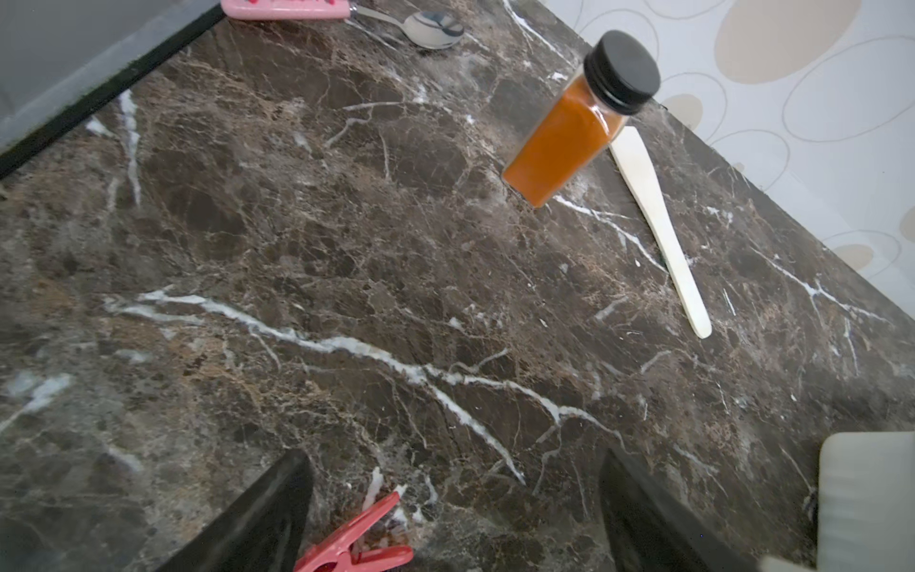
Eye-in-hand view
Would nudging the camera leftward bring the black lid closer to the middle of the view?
no
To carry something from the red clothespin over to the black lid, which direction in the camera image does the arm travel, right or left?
right
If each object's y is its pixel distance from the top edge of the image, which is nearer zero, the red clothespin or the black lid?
the black lid
